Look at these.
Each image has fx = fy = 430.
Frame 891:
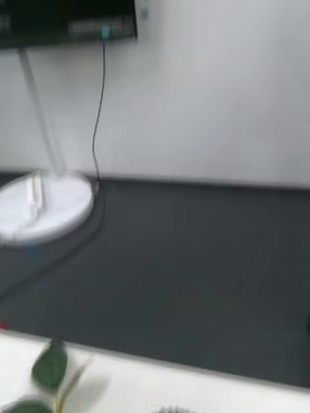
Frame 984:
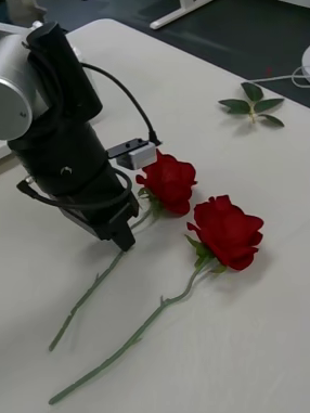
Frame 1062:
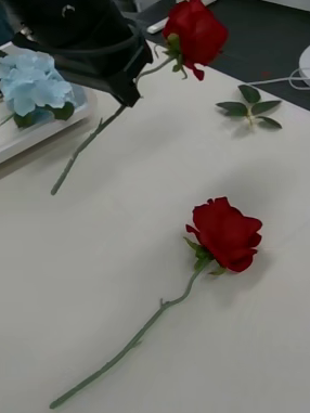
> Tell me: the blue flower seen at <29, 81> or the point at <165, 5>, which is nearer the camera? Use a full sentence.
Out of the blue flower seen at <29, 81> and the point at <165, 5>, closest to the camera is the blue flower seen at <29, 81>.
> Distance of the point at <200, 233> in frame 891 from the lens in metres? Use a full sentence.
The depth of the point at <200, 233> in frame 891 is 1.84 m.
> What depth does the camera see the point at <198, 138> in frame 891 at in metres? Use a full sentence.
From where the picture was taken, the point at <198, 138> in frame 891 is about 1.95 m away.
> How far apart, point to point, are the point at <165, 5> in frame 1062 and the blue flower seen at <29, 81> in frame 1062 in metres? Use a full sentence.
Going straight from the point at <165, 5> in frame 1062 to the blue flower seen at <29, 81> in frame 1062 covers 2.62 m.
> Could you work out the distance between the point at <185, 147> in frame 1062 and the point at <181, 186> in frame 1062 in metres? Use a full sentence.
As the crow flies, the point at <185, 147> in frame 1062 to the point at <181, 186> in frame 1062 is 0.09 m.
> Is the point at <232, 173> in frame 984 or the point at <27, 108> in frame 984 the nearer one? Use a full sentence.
Of the point at <232, 173> in frame 984 and the point at <27, 108> in frame 984, the one in front from the camera's view is the point at <27, 108> in frame 984.
